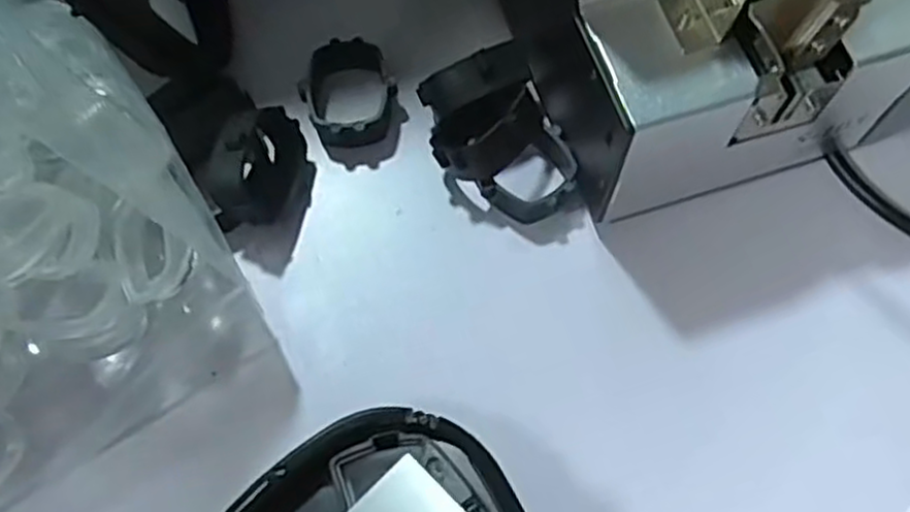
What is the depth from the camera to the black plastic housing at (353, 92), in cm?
34.5
